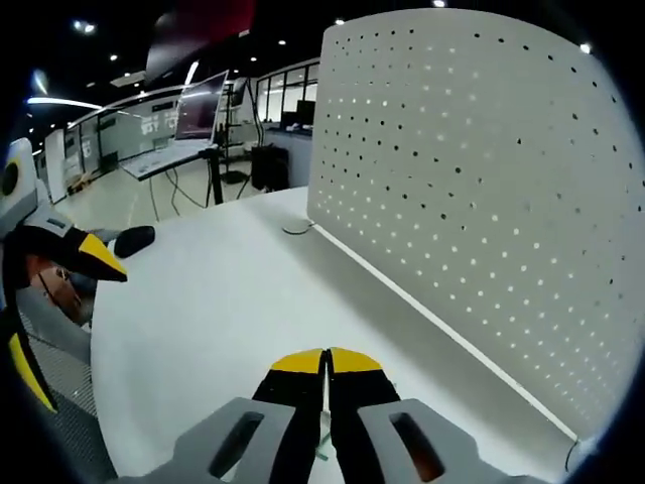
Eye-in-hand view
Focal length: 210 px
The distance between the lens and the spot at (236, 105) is 2189 millimeters.
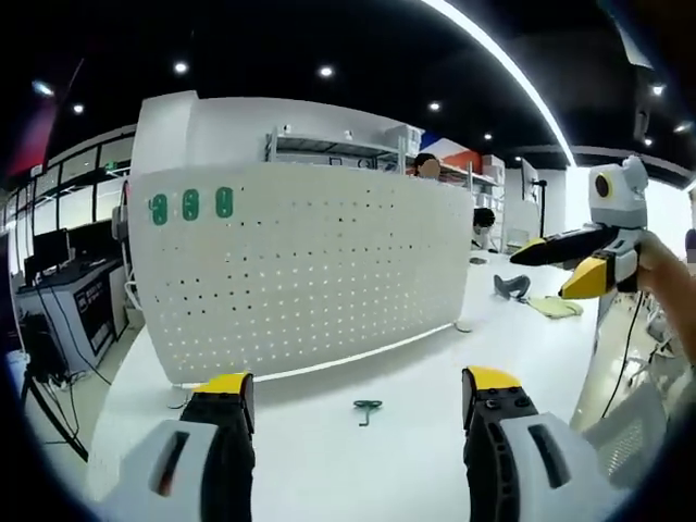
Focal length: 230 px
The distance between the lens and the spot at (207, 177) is 257 millimeters.
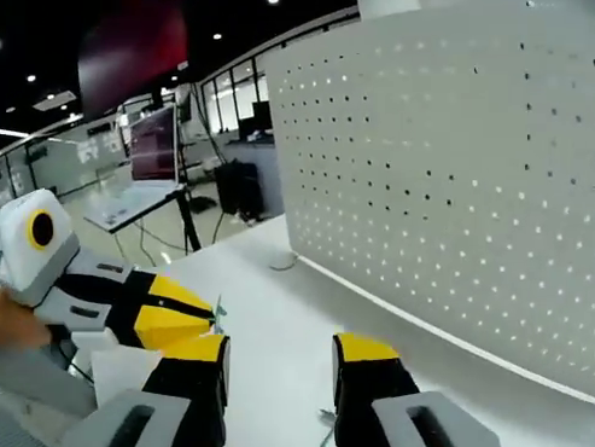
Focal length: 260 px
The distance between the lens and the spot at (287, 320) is 349 millimeters.
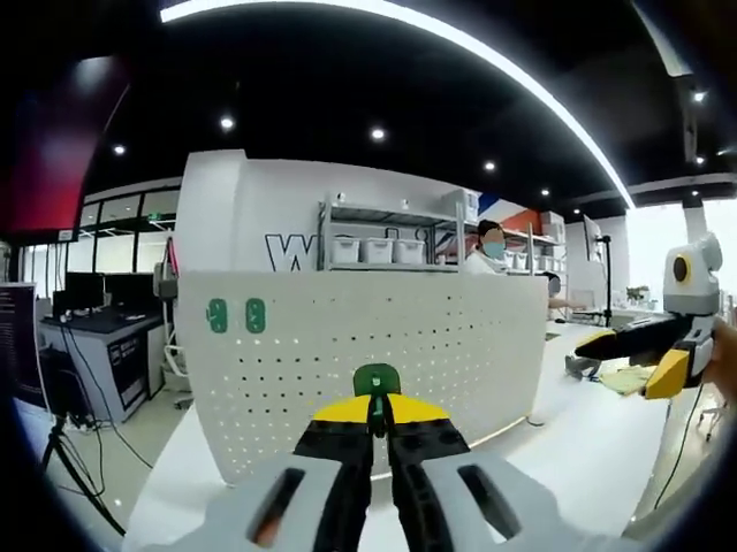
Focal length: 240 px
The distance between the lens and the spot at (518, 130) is 2180 millimeters.
